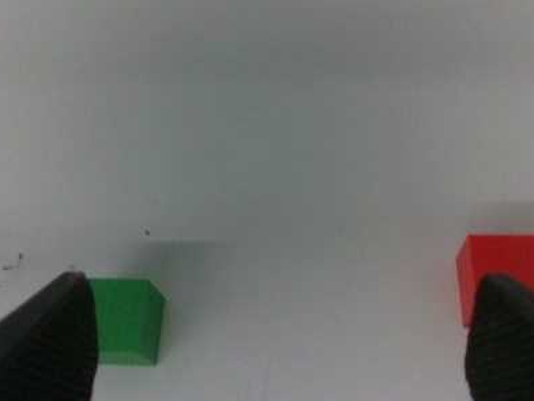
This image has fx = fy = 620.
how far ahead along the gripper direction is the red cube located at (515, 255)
25 centimetres in the pointing direction.
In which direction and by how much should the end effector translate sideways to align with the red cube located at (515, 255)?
Estimate: 16 centimetres right.
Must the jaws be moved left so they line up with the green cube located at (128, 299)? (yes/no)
yes
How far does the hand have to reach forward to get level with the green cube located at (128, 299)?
It's 24 centimetres.
